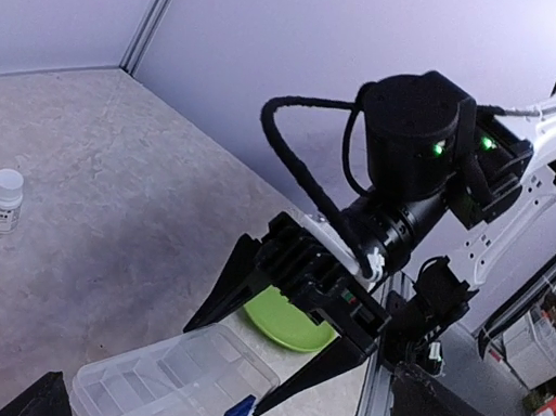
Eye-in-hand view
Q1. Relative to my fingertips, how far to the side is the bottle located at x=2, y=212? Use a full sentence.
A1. Compared with the fingertips, the bottle located at x=2, y=212 sits off to the side by 207 millimeters left.

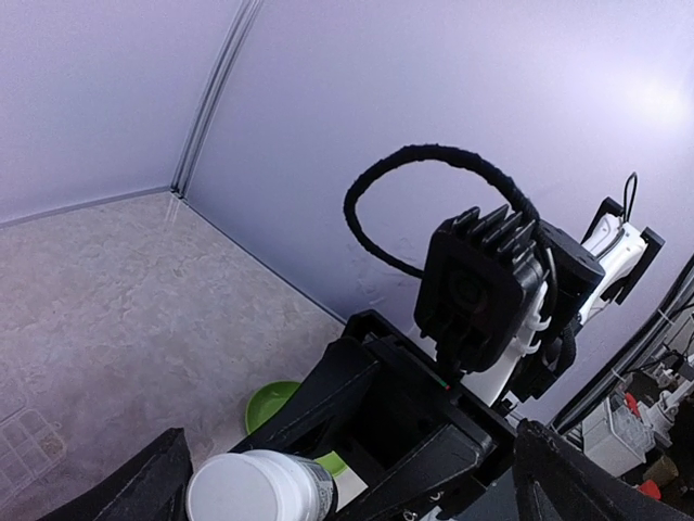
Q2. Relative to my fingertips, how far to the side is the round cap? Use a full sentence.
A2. Compared with the fingertips, the round cap sits off to the side by 31 millimeters left.

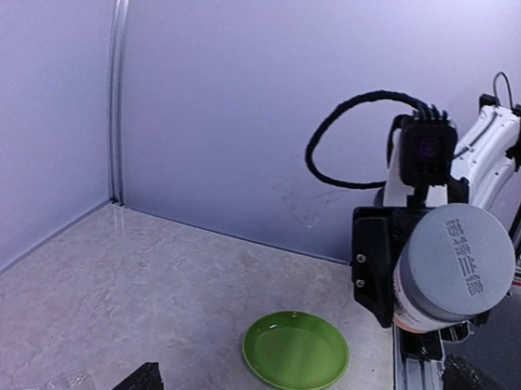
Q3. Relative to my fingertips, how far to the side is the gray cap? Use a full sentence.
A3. Compared with the fingertips, the gray cap sits off to the side by 64 millimeters right.

